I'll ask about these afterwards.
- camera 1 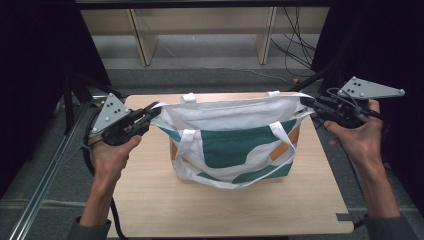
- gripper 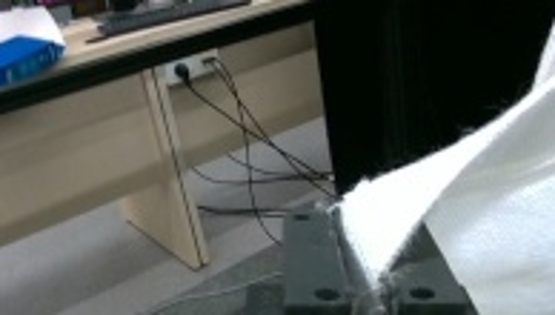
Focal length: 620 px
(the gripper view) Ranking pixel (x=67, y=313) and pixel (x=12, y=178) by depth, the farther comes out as pixel (x=67, y=313).
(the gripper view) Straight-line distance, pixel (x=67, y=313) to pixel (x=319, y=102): 1.06 metres.
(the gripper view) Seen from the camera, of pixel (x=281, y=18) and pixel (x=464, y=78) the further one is pixel (x=281, y=18).
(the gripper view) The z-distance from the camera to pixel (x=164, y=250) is 2.14 metres.
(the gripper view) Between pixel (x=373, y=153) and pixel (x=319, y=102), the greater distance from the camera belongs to pixel (x=319, y=102).
